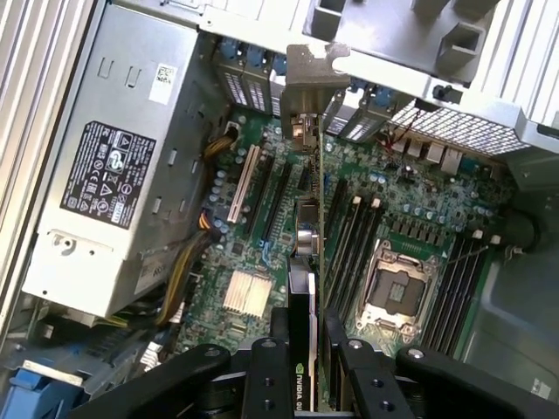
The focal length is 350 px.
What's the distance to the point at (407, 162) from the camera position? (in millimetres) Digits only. 374
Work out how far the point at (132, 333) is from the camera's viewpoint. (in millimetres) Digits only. 348
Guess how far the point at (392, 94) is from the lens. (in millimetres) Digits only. 251
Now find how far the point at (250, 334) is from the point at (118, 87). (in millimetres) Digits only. 280
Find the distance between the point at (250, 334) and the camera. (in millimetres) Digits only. 386
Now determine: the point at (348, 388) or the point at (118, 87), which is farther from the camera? point at (118, 87)
